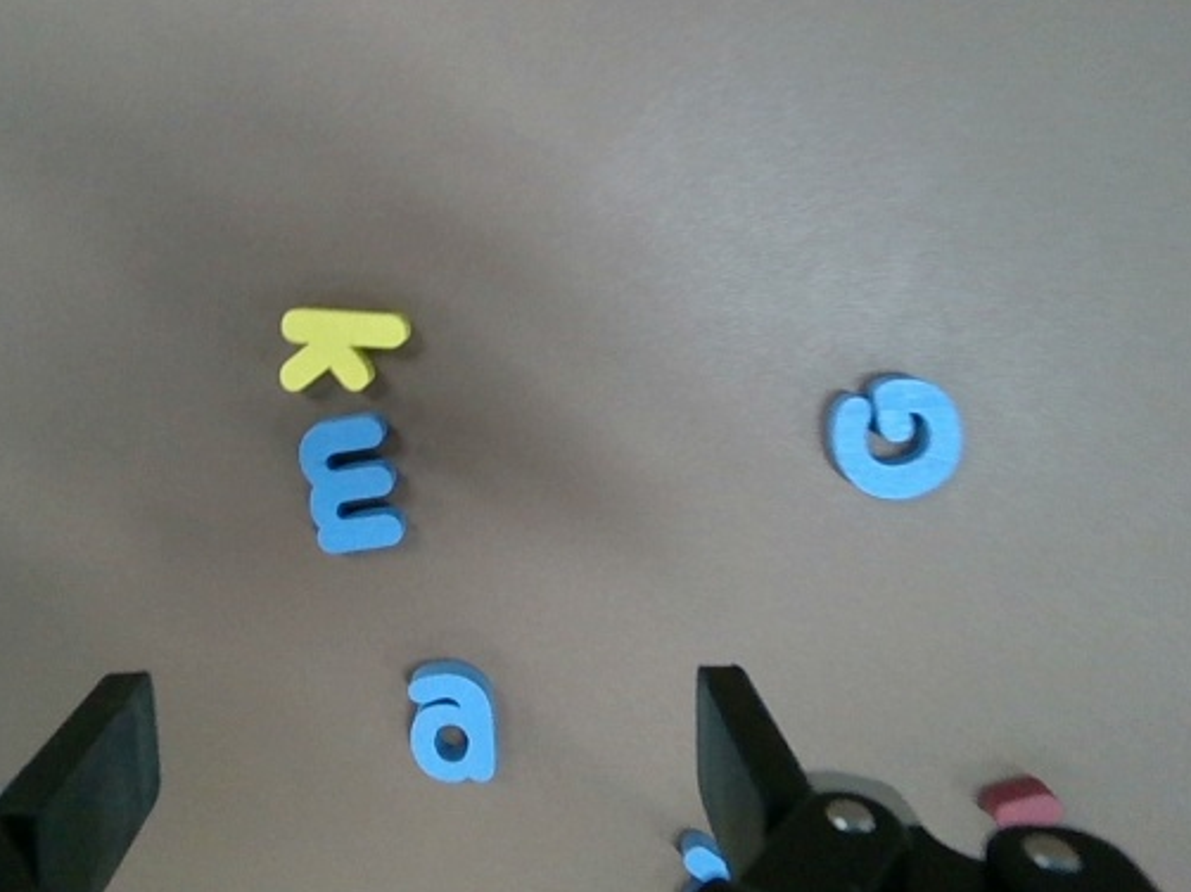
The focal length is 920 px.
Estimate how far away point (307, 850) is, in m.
0.28
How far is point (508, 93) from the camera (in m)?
0.24
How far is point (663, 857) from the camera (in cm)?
26.4
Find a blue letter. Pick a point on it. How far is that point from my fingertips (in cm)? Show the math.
Where the fingertips would meet: pixel (428, 684), depth: about 16.4 cm
Blue letter: pixel (354, 523), depth: about 25.0 cm
Forward = object depth - fingertip depth = 25.0 - 16.4 = 8.6 cm
Right of the fingertips: about -2.6 cm
Down from the fingertips: about -1.3 cm
Straight-line distance = sqrt(forward^2 + right^2 + down^2) = sqrt(8.6^2 + (-2.6)^2 + (-1.3)^2) = 9.1 cm
